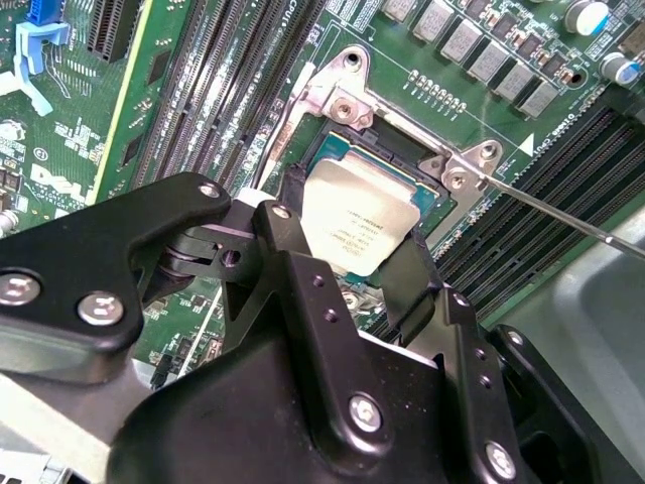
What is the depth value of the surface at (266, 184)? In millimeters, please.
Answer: Seen from the camera, the surface at (266, 184) lies at a depth of 148 mm.
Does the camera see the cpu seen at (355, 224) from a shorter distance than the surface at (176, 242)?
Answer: No
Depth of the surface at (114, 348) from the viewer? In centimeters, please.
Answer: Along the camera's viewing axis, the surface at (114, 348) is 6 cm out.
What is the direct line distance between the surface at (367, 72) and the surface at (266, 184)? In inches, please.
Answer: Measured in 3D, the distance from the surface at (367, 72) to the surface at (266, 184) is 2 in.
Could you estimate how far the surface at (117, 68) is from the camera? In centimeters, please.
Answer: The surface at (117, 68) appears at a camera distance of 13 cm.
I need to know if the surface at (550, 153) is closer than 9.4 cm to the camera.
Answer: No
